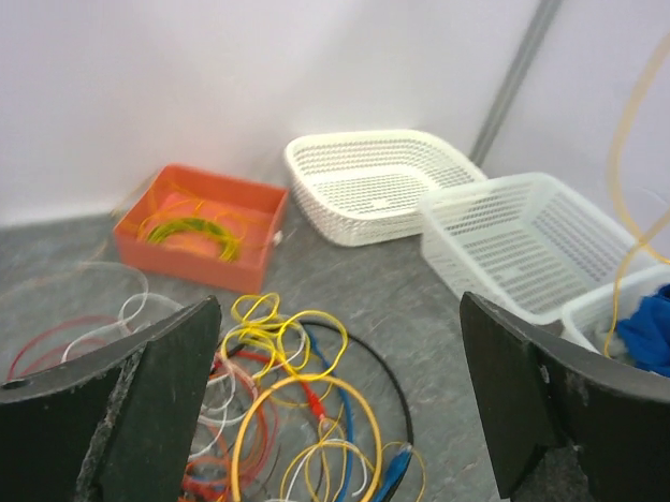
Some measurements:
Prompt: Let me know the depth of pixel (x=434, y=158). Tell me briefly.
Response: Approximately 34.3 in.

Prompt: From the camera, how far is pixel (x=632, y=186)? Tell me briefly.
Response: 28.4 in or so.

Prompt: What depth would a depth sensor at the camera report for pixel (x=287, y=474)? Tell me briefly.
Response: Around 16.7 in.

Prompt: What's the z-distance of pixel (x=457, y=39) from the camera? Tell me briefly.
Response: 30.4 in or so.

Prompt: How much more remote from the camera is pixel (x=494, y=38) than pixel (x=113, y=267)? Tell me briefly.
Response: Something like 9.2 in.

Prompt: How far away does pixel (x=135, y=115) sit from the point where this was shot? Tell me briefly.
Response: Pixel (x=135, y=115) sits about 23.9 in away.

Prompt: How far apart are pixel (x=632, y=186) and pixel (x=494, y=38) in real space, point to point? Tell me briefly.
Response: roughly 14.9 in

